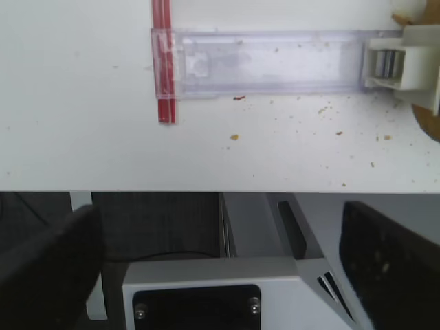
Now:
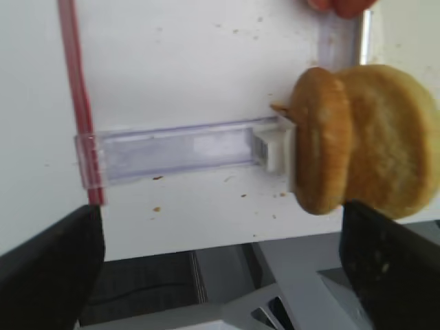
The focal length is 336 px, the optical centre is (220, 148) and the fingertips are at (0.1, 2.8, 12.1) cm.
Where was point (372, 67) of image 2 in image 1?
out of view
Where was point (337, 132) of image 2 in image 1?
out of view
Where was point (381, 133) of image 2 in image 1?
out of view
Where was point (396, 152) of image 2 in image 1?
out of view
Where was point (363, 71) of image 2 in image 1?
out of view
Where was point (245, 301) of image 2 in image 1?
[309, 265]
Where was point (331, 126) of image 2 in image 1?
out of view
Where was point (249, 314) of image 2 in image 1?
[316, 279]
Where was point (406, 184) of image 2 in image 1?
out of view
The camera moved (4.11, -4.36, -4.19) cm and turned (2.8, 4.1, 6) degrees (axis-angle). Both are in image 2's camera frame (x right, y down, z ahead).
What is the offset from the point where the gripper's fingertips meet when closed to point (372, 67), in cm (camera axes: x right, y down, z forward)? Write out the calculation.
Same point in image 1: out of view, so can't triangulate
Depth by eye: about 18.5 cm
Right of the camera: about 8.2 cm
Down from the camera: about -4.5 cm
From the fingertips = (right, down, depth) - fingertips = (8.2, -4.5, 18.5) - (0.1, 2.8, 12.1) = (8.1, -7.3, 6.4) cm
Between the fingers? no
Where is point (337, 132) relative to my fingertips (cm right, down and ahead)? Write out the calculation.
Same point in image 1: out of view, so can't triangulate
Depth by eye: about 16.0 cm
Right of the camera = (x - centre x) * depth / focal length = (337 - 220) * 16.0 / 336 = 5.6 cm
Down from the camera = (y - centre y) * depth / focal length = (132 - 148) * 16.0 / 336 = -0.8 cm
From the fingertips = (right, down, depth) - fingertips = (5.6, -0.8, 16.0) - (0.1, 2.8, 12.1) = (5.5, -3.6, 3.9) cm
Between the fingers? no
